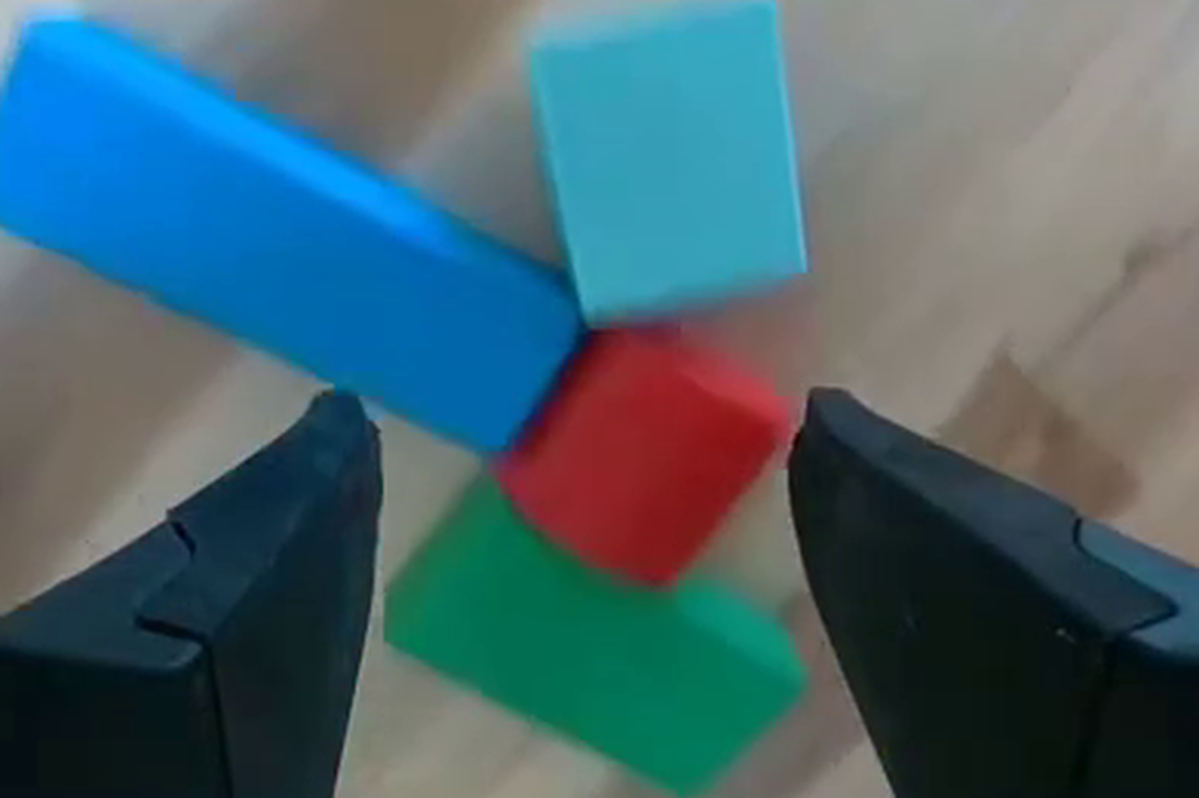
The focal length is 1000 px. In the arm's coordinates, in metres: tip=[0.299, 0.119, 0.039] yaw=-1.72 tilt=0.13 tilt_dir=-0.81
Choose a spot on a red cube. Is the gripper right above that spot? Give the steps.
Red cube: at (654, 434)
Going straight down, the gripper lands at: (555, 376)
Error right in the image ≈ 0.012 m
Error up in the image ≈ -0.008 m
Image right, in the arm's axes = (cos(yaw), sin(yaw)) = (cos(-1.72), sin(-1.72)) = (-0.149, -0.989)
Image up, in the arm's axes = (-sin(yaw), cos(yaw)) = (0.989, -0.149)
Move = error right × image right + error up × image up = 0.012 × (-0.149, -0.989) + (-0.008) × (0.989, -0.149) = (-0.010, -0.011) m
Goal = tip + move = (0.299, 0.119) + (-0.010, -0.011) = (0.289, 0.108) m
Distance to move = √((-0.010)² + (-0.011)²) = 0.015 m
Lined up (within 0.02 m)? 0.015 < 0.02, so yes
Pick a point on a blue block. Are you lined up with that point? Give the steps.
Blue block: at (130, 170)
Going straight down, the gripper lands at: (555, 376)
Error right in the image ≈ -0.052 m
Error up in the image ≈ 0.029 m
Image right, in the arm's axes = (cos(yaw), sin(yaw)) = (cos(-1.72), sin(-1.72)) = (-0.149, -0.989)
Image up, in the arm's axes = (-sin(yaw), cos(yaw)) = (0.989, -0.149)
Move = error right × image right + error up × image up = -0.052 × (-0.149, -0.989) + 0.029 × (0.989, -0.149) = (0.036, 0.047) m
Goal = tip + move = (0.299, 0.119) + (0.036, 0.047) = (0.335, 0.166) m
Distance to move = √(0.036² + 0.047²) = 0.059 m
Lined up (within 0.02 m)? 0.059 ≥ 0.02, so no
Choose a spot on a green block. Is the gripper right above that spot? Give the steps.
Green block: at (654, 673)
Going straight down, the gripper lands at: (555, 376)
Error right in the image ≈ 0.017 m
Error up in the image ≈ -0.050 m
Image right, in the arm's axes = (cos(yaw), sin(yaw)) = (cos(-1.72), sin(-1.72)) = (-0.149, -0.989)
Image up, in the arm's axes = (-sin(yaw), cos(yaw)) = (0.989, -0.149)
Move = error right × image right + error up × image up = 0.017 × (-0.149, -0.989) + (-0.050) × (0.989, -0.149) = (-0.052, -0.009) m
Goal = tip + move = (0.299, 0.119) + (-0.052, -0.009) = (0.247, 0.110) m
Distance to move = √((-0.052)² + (-0.009)²) = 0.053 m
Lined up (within 0.02 m)? 0.053 ≥ 0.02, so no
